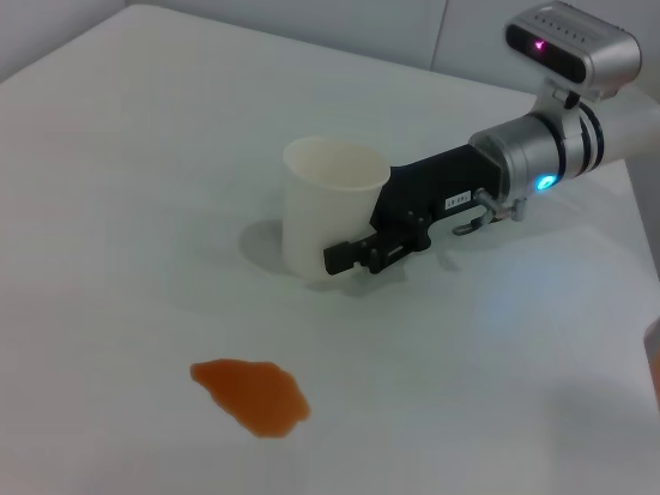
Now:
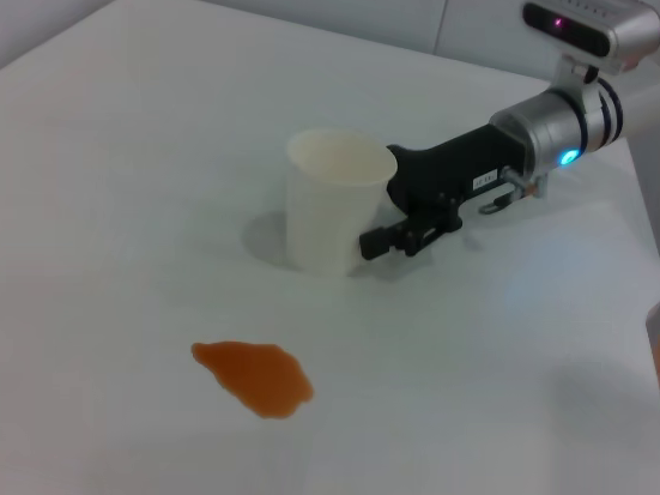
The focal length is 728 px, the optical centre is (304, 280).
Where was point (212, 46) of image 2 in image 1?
[210, 62]
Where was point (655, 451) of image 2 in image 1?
[653, 470]
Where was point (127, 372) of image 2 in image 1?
[123, 390]
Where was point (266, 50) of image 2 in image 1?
[264, 67]
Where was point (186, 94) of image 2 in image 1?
[184, 110]
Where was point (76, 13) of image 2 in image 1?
[74, 30]
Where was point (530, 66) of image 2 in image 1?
[526, 83]
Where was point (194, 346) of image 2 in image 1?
[192, 367]
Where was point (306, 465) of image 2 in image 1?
[302, 485]
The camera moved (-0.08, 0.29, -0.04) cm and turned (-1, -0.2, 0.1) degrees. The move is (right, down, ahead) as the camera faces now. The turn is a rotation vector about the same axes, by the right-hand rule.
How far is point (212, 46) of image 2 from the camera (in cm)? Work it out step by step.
Same point in image 1: (210, 62)
Lens distortion: small
Without the rotation = (210, 62) rotated by (1, 0.2, -0.1) degrees = (212, 48)
Disparity in y = 48 − 46 = 2 px, too small to triangulate
Estimated depth ≈ 79.1 cm
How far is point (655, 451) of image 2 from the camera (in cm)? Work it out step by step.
Same point in image 1: (653, 470)
Lens distortion: small
Without the rotation = (653, 470) rotated by (1, 0.2, -0.1) degrees = (655, 456)
Disparity in y = 456 − 451 = 5 px, too small to triangulate
Estimated depth ≈ 41.9 cm
